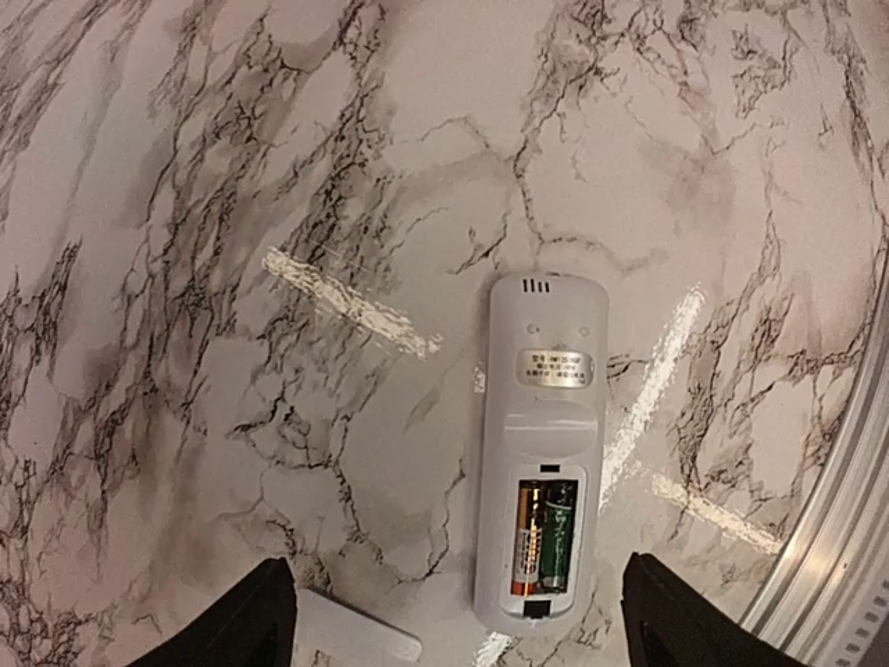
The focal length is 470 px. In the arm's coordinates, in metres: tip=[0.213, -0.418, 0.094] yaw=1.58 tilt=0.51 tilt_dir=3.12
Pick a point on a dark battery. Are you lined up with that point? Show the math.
Dark battery: at (560, 507)
Spot straight below the gripper: (455, 498)
Offset right in the picture: about 0.037 m
Offset up in the picture: about 0.000 m
Picture right, in the arm's axes = (cos(yaw), sin(yaw)) = (cos(1.58), sin(1.58)) = (-0.009, 1.000)
Picture up, in the arm's axes = (-sin(yaw), cos(yaw)) = (-1.000, -0.009)
Move = offset right * picture right + offset up * picture up = 0.037 * (-0.009, 1.000) + 0.000 * (-1.000, -0.009) = (0.000, 0.037) m
Target = tip + move = (0.213, -0.418) + (0.000, 0.037) = (0.213, -0.381) m
Distance to move = sqrt(0.000^2 + 0.037^2) = 0.037 m
Lined up (within 0.02 m)? 0.037 >= 0.02, so no
